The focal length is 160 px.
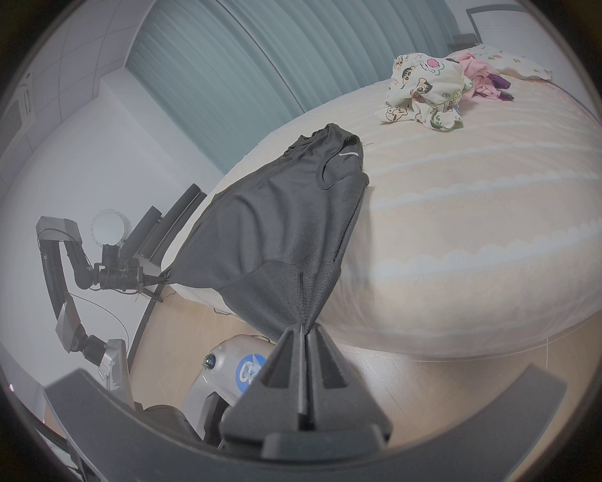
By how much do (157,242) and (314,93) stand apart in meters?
2.360

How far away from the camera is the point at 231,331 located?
0.748 m

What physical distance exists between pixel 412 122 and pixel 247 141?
2.122 meters

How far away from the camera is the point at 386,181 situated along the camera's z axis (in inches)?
7.23

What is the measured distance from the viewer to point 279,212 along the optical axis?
0.234 m

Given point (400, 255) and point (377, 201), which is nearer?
point (400, 255)

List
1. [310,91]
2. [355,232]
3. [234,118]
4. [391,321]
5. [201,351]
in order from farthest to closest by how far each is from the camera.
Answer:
[234,118] > [310,91] > [201,351] > [355,232] > [391,321]

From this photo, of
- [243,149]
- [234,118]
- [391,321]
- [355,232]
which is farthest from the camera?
[243,149]

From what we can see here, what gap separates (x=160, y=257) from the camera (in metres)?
1.581

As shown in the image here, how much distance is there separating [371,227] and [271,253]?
11.7 centimetres

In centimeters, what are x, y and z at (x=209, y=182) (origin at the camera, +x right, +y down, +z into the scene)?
(-140.8, -90.6, 220.9)

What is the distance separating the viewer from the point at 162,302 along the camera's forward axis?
1514 mm

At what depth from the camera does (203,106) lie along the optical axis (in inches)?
57.28

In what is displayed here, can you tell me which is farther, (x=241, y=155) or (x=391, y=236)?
(x=241, y=155)

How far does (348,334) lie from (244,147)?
2.377m

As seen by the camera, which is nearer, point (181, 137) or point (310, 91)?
point (310, 91)

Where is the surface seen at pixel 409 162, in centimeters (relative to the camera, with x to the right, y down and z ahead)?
(14.7, -10.6, 18.2)

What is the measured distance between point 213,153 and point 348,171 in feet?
8.609

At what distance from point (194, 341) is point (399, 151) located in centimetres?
132.7

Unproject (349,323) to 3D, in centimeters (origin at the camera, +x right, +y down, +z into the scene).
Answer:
(4.9, 8.2, 14.9)

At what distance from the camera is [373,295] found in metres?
0.127

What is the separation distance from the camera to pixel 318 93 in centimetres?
119.6

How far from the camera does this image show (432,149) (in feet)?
0.566
